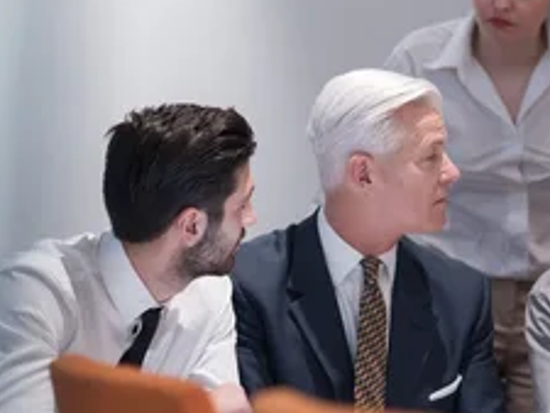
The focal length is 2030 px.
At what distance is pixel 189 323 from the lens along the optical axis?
412cm

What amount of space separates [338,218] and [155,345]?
50 cm

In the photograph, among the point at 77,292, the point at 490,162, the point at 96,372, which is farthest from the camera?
the point at 490,162

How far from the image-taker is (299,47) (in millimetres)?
5887

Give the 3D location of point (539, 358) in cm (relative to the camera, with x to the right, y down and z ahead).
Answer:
(59, 34, 455)

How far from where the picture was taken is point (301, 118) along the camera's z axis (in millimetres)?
5885

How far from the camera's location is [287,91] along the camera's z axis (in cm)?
585

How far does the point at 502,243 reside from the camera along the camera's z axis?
5254 mm

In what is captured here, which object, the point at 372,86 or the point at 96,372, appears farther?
the point at 372,86

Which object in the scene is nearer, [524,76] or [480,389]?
[480,389]

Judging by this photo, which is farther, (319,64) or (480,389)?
(319,64)

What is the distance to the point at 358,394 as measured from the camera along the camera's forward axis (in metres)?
4.14

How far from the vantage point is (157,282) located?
415cm

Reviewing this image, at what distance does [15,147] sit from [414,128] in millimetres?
846

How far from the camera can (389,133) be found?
433 cm

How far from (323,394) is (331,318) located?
157mm

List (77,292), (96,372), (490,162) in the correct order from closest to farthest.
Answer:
(96,372), (77,292), (490,162)

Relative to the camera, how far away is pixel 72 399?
307 cm

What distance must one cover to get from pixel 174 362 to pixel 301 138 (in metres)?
1.88

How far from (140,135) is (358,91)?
1.58 ft

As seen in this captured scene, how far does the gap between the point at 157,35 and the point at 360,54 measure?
908 millimetres

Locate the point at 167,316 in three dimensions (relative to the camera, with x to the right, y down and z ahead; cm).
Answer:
(-22, 22, 412)

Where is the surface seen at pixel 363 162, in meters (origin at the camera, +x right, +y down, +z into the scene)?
(0.19, -0.09, 4.29)
